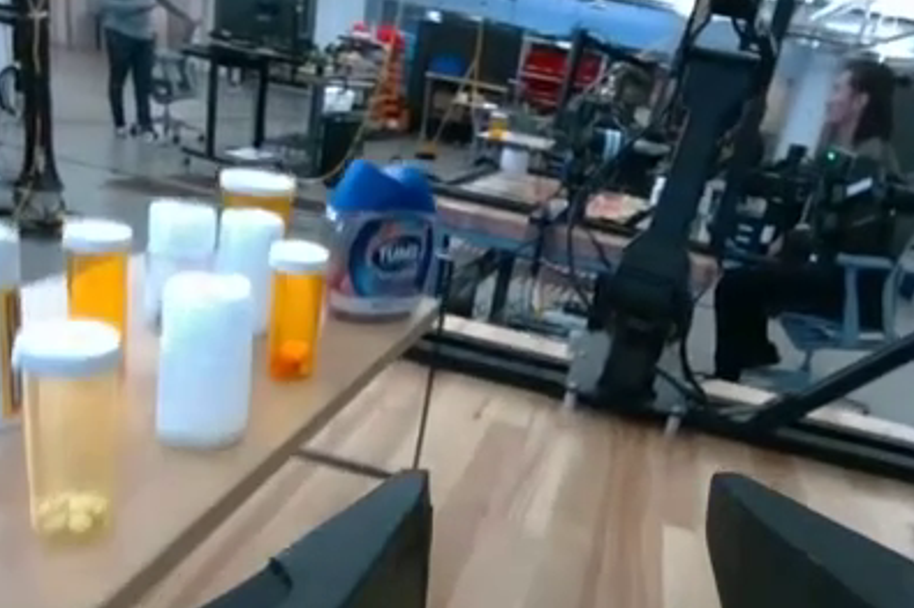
Ignoring sideways offset, the white bottle at (204, 364) is ahead of the fingertips along the gripper's axis by 16.0 cm.
The lateral move that lines the hand up with the white bottle at (204, 364) is 12.4 cm to the left.
Compared with the jaws, the white cap at (61, 347) is off to the left.
